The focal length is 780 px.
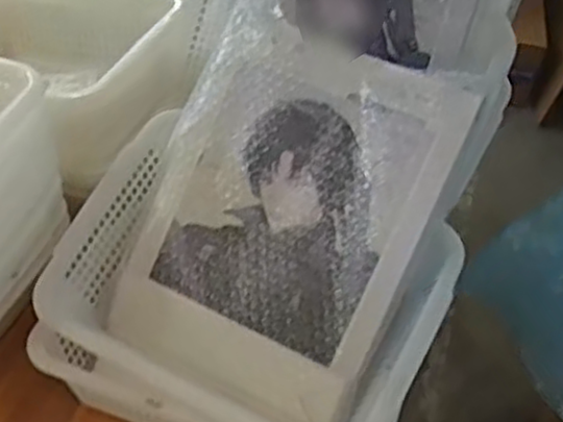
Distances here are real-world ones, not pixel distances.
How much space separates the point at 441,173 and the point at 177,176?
260mm

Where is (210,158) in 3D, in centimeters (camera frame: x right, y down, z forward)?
(-7.3, -5.0, 78.6)

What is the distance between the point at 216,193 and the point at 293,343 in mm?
169

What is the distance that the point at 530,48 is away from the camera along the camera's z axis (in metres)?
2.814

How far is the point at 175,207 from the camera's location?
79.6 cm

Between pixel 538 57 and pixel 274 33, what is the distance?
7.330ft

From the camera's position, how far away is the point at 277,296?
0.749 metres

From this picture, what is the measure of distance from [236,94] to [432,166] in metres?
0.201

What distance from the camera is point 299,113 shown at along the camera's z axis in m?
0.768

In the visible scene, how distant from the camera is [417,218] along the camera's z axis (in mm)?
733

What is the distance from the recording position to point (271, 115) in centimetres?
76.1

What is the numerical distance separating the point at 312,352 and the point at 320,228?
0.120 meters

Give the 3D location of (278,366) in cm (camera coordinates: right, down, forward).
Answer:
(-0.4, 15.0, 74.1)

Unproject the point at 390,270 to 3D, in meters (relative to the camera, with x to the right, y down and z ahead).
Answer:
(0.100, 0.057, 0.730)

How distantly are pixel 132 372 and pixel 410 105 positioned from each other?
1.173ft

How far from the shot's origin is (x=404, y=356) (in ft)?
2.290

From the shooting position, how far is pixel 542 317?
86.2 centimetres

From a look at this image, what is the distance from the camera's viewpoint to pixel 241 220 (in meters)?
0.775
